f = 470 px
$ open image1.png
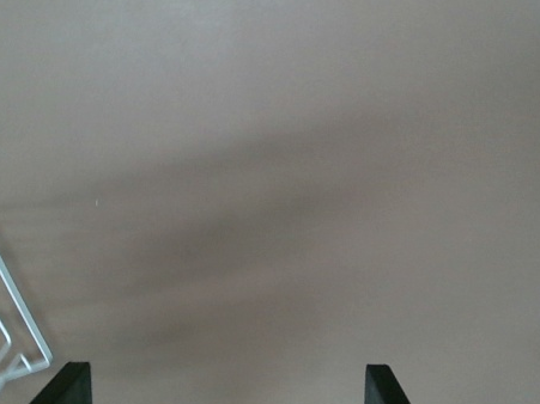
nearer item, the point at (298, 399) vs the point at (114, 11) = point at (114, 11)
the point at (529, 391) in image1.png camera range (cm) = 69
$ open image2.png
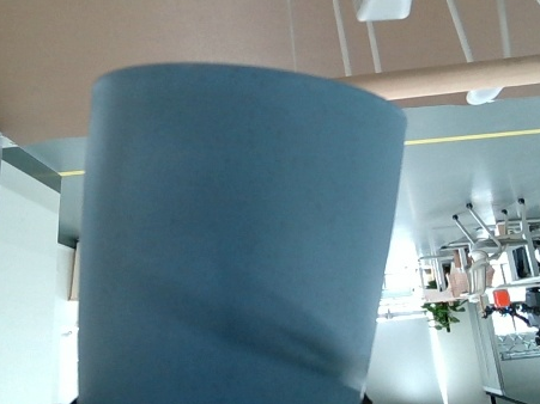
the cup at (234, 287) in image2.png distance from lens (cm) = 8
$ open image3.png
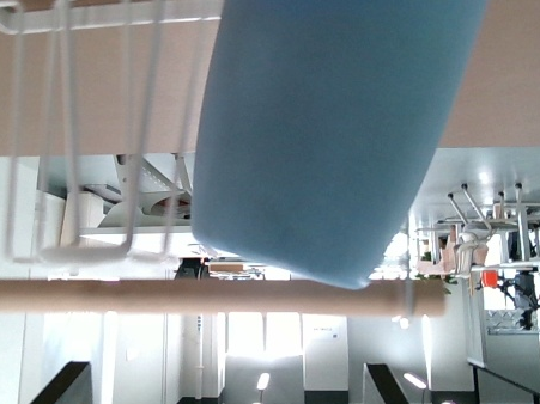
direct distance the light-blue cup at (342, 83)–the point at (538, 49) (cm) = 27
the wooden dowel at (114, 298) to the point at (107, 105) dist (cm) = 29
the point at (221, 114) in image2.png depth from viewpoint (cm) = 7
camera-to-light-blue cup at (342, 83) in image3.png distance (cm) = 15
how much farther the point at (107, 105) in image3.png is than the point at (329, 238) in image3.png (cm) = 27
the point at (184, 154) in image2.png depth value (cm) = 8
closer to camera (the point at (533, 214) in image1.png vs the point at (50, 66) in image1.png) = point at (50, 66) in image1.png
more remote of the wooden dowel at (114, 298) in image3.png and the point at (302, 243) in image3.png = wooden dowel at (114, 298) in image3.png
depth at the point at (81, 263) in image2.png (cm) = 9
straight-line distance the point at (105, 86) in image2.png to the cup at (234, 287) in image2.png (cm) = 4
